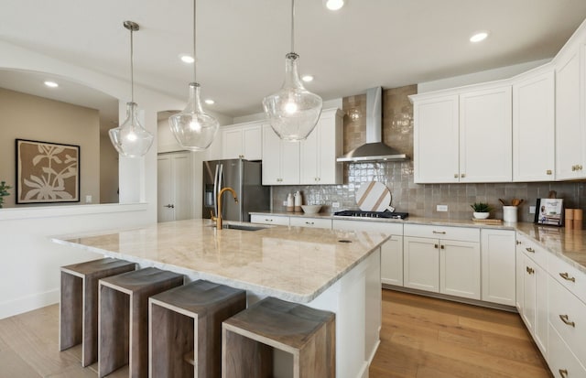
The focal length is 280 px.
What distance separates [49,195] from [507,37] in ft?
20.1

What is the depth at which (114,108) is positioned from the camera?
4.91m

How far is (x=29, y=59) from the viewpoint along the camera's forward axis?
9.16ft

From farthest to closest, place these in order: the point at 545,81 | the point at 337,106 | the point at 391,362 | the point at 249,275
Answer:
the point at 337,106, the point at 545,81, the point at 391,362, the point at 249,275

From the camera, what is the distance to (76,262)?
127 inches

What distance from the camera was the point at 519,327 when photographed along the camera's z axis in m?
2.48

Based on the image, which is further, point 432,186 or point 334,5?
point 432,186

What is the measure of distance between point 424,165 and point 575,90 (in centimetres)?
146

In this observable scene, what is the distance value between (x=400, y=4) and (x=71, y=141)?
17.0 feet

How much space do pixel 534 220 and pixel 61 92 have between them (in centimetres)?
630

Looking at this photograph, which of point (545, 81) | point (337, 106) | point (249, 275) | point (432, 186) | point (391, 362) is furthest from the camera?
point (337, 106)

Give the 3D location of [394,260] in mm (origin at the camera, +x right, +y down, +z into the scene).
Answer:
(1188, 839, 3291)

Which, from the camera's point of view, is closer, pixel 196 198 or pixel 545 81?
pixel 545 81

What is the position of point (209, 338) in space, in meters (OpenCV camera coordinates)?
(-0.42, 0.75, 1.41)

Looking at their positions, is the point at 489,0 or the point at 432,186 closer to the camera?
the point at 489,0

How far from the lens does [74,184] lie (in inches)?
183

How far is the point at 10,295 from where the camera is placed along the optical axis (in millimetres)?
2746

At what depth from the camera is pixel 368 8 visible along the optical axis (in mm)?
2139

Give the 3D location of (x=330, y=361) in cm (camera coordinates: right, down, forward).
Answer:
(18, 84, 136)

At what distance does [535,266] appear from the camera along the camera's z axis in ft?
6.82

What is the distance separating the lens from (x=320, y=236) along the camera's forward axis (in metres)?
2.12

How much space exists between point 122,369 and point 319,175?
3065mm

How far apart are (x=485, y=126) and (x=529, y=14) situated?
3.63ft
